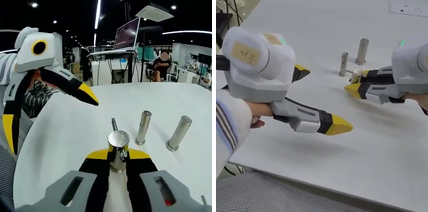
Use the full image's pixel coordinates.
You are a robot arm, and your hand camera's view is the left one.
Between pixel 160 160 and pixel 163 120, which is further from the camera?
pixel 163 120

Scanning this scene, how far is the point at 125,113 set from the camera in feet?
0.76

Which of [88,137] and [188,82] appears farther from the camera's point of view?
[188,82]

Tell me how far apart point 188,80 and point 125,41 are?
10.387 feet

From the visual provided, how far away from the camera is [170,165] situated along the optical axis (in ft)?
0.32

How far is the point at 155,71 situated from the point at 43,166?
7.043 feet

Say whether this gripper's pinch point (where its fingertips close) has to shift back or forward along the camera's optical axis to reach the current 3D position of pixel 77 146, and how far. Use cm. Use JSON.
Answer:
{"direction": "forward", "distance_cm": 2.7}

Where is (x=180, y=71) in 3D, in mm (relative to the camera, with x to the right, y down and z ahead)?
(2608, -1247, 2356)

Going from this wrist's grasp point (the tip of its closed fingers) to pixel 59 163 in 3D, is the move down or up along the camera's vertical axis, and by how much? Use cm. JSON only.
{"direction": "down", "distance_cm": 2.8}

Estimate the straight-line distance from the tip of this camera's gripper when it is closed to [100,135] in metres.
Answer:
0.06

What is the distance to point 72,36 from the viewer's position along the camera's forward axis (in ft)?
12.83

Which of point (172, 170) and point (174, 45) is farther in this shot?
point (174, 45)

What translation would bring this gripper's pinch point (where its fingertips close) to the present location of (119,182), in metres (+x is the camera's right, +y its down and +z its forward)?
(0.002, 0.036, -0.031)

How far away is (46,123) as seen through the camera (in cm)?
20.9

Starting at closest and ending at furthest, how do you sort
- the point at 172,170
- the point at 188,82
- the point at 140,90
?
the point at 172,170
the point at 140,90
the point at 188,82

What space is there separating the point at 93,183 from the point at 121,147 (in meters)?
0.04

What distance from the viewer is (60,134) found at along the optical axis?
0.18 meters

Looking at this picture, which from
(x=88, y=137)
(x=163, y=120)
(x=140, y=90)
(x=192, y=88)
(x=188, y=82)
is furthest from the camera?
(x=188, y=82)

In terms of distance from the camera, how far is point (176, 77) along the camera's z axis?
8.505 feet

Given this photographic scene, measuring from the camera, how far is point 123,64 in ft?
5.98

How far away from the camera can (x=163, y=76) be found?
5.785 feet

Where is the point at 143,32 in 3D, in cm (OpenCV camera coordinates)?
(66.4, -137.5, 123.9)

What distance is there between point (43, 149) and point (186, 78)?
3.59 m

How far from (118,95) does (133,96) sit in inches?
2.06

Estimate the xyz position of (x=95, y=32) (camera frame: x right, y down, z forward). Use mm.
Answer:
(-631, -3988, 3908)

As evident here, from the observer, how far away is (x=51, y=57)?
0.436ft

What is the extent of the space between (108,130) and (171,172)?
0.14 m
